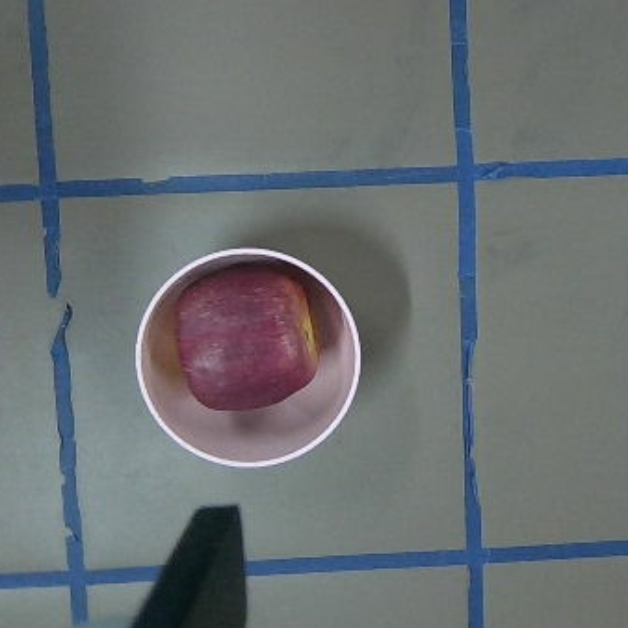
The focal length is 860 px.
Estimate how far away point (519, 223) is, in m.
0.516
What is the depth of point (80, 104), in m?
0.499
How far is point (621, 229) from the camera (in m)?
0.518
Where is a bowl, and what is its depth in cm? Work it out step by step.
Pixel: (249, 439)
Endpoints: (136, 357), (359, 357)
Size in the image = 359 - 136 = 223 px
Physical size ~ 11.9 cm
Depth = focal length * physical size / size in the image = 860 * 11.9 / 223 = 45.9 cm
